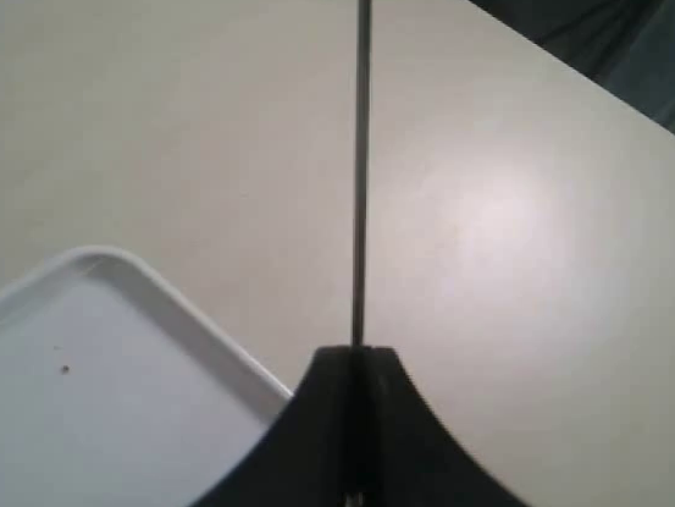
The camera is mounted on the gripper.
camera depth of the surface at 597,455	38.7 centimeters
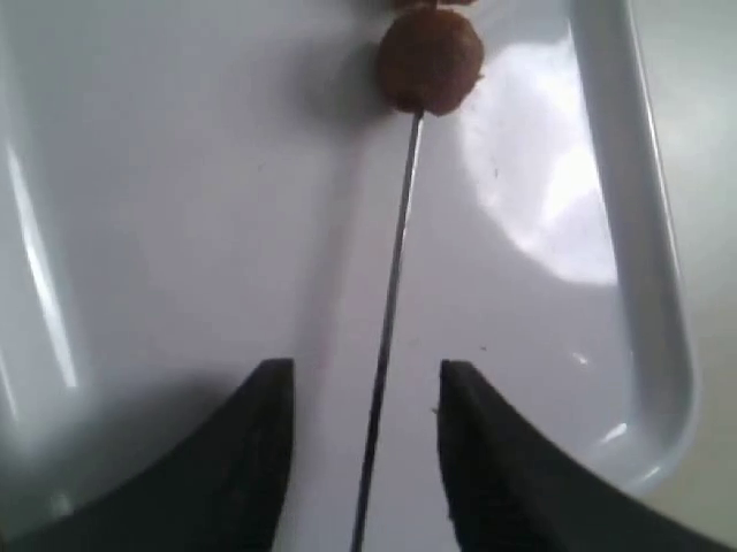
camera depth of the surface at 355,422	13.8 centimeters
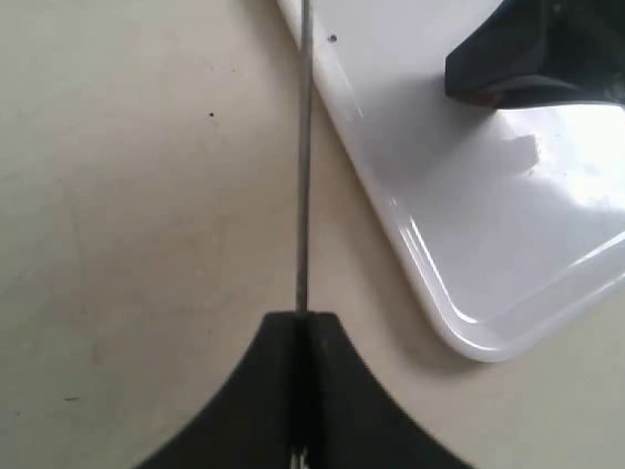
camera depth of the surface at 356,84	25.6 centimeters
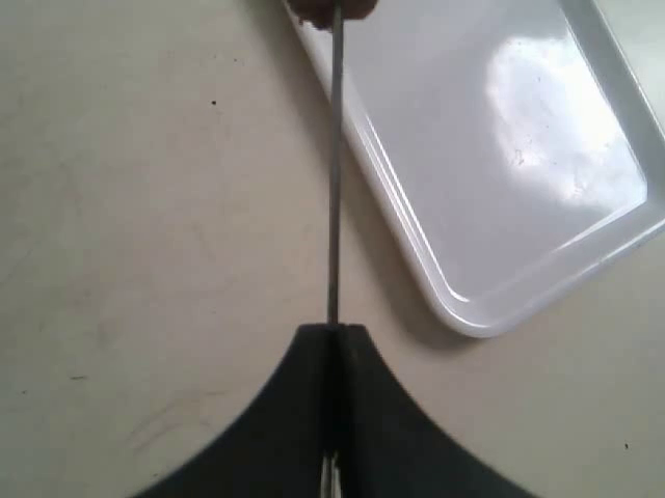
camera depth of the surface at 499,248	26.0 centimeters
